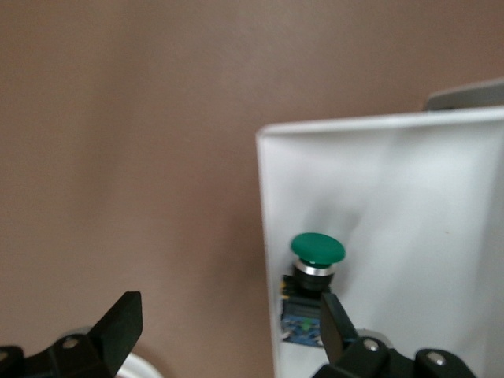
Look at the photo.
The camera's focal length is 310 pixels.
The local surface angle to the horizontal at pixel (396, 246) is 5 deg.
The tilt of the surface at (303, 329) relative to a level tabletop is 9 deg.
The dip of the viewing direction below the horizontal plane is 75 deg.
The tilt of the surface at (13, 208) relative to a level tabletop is 0 deg.
